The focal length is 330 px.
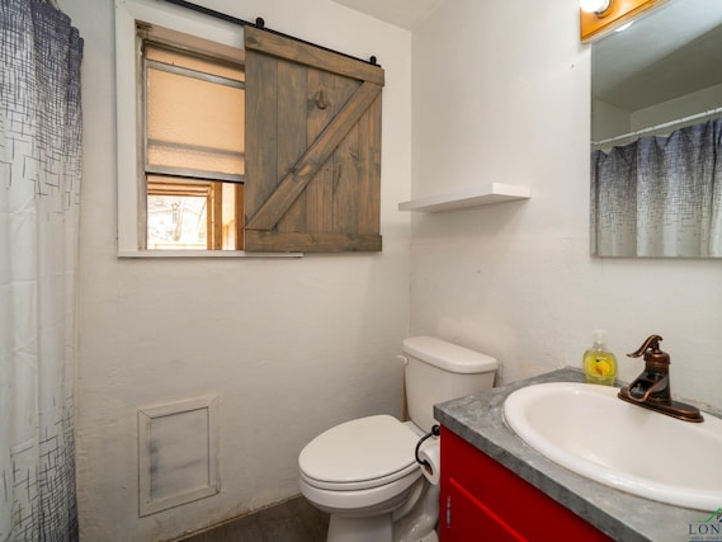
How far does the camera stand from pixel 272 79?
1.53m

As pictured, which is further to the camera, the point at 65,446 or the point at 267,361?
the point at 267,361

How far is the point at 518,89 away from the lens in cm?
128

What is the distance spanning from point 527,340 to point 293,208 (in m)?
1.15

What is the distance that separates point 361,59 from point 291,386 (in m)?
1.72

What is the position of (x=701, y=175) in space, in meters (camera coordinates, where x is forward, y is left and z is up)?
(0.81, -0.84, 0.24)

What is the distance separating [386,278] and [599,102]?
1183mm

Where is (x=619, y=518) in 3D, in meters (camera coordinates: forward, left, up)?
(0.47, -0.37, -0.36)

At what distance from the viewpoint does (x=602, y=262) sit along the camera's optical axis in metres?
1.02

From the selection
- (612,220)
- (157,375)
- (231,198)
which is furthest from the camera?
(231,198)

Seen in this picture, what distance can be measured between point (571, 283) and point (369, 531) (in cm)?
112

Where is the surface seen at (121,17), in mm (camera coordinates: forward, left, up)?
(1300, 914, 969)

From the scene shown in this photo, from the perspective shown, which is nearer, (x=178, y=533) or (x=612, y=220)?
(x=612, y=220)

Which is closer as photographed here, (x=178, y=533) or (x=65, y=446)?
(x=65, y=446)

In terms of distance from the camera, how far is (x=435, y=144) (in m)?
1.72

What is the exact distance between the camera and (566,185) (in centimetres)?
111

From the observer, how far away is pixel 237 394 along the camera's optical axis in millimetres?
1539

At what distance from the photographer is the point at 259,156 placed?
1.51 m

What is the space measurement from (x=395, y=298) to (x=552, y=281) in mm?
890

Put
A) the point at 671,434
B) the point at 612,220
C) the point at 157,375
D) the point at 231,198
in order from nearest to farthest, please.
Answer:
the point at 671,434, the point at 612,220, the point at 157,375, the point at 231,198

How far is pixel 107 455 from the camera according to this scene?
1336 mm

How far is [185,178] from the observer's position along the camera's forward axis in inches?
60.0

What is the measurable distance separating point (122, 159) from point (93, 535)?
1454 mm
